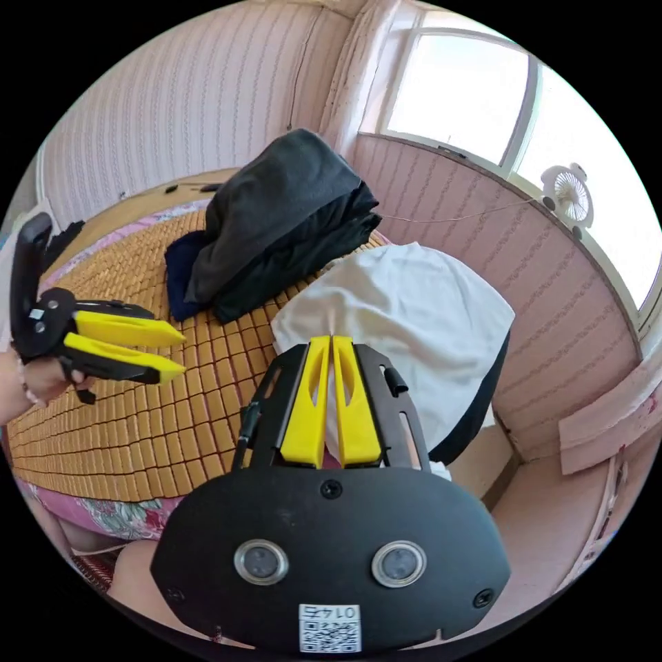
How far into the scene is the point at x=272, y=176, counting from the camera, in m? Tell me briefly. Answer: The estimated depth of the point at x=272, y=176 from the camera is 0.172 metres.
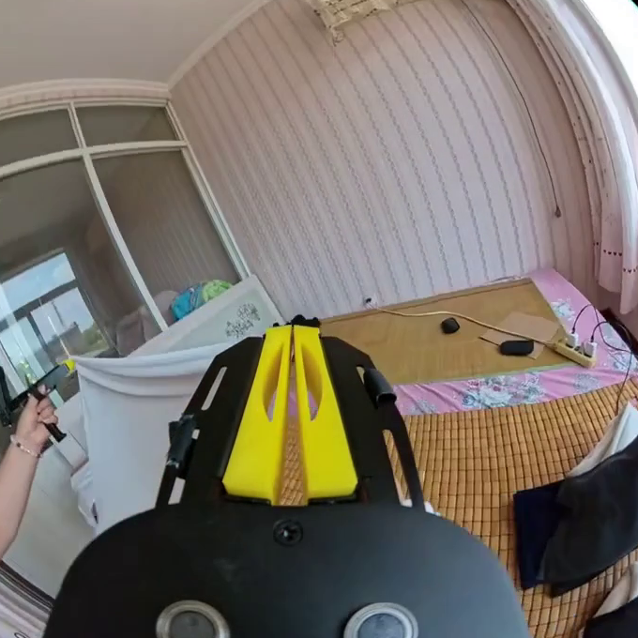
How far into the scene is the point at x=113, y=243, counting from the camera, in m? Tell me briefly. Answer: The estimated depth of the point at x=113, y=243 from the camera is 1.106 metres.
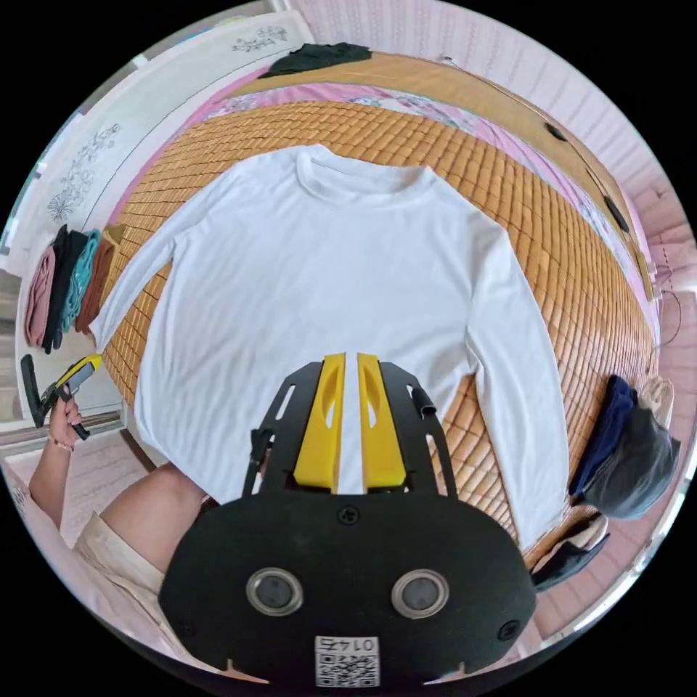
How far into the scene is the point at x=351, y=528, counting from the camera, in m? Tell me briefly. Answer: The estimated depth of the point at x=351, y=528 from the camera is 0.041 metres.
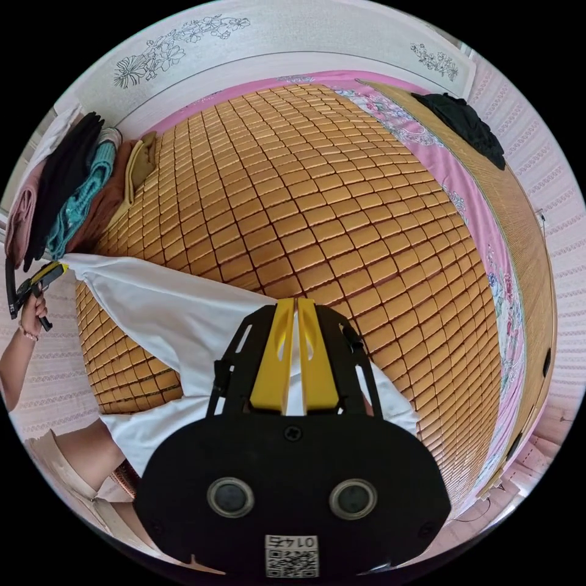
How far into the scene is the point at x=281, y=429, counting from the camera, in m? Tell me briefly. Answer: The estimated depth of the point at x=281, y=429 from the camera is 0.045 metres.
